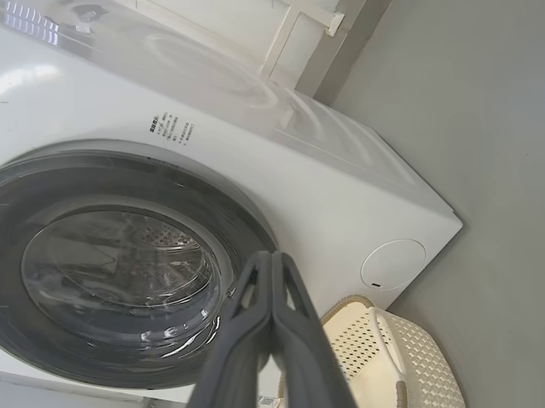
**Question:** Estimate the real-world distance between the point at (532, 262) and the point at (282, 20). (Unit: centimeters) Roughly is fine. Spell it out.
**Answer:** One hundred centimetres.

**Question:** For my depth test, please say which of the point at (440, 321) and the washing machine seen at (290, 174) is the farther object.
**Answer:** The point at (440, 321).

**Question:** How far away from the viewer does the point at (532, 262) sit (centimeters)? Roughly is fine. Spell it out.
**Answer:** Forty-six centimetres.

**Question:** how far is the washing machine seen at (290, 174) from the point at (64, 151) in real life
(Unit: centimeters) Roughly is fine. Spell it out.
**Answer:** Twenty-six centimetres.

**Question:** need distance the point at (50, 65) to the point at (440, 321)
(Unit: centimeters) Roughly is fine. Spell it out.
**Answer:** Sixty-two centimetres.

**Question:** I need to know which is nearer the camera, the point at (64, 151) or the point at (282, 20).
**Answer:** The point at (64, 151).

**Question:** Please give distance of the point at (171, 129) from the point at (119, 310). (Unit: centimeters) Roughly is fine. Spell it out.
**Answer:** Thirty-seven centimetres.

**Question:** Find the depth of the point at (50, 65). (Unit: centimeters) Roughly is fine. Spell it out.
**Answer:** Thirty-six centimetres.

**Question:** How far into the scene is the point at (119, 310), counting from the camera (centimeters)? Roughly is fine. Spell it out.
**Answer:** Sixty-one centimetres.

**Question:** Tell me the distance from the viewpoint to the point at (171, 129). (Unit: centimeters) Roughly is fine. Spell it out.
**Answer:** Forty-one centimetres.

